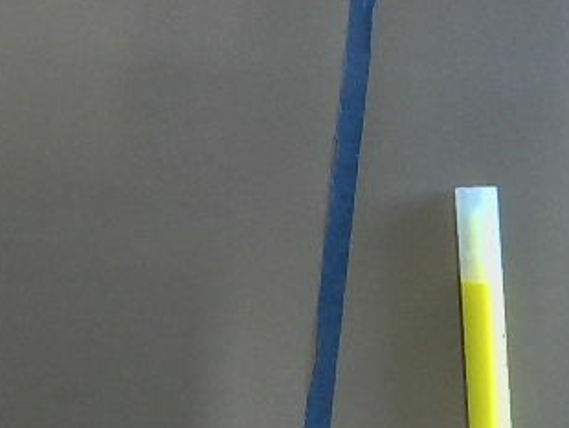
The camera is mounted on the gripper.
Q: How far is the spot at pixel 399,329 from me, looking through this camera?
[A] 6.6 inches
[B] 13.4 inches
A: [B] 13.4 inches
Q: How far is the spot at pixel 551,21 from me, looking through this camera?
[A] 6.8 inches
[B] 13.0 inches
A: [B] 13.0 inches
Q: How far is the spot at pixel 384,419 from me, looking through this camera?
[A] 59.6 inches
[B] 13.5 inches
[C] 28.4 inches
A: [B] 13.5 inches
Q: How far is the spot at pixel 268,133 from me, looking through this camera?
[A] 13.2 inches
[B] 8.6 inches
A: [A] 13.2 inches
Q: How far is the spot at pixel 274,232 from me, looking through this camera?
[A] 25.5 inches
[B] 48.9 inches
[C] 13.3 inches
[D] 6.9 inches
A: [C] 13.3 inches
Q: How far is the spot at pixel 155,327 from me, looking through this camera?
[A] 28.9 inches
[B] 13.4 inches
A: [B] 13.4 inches
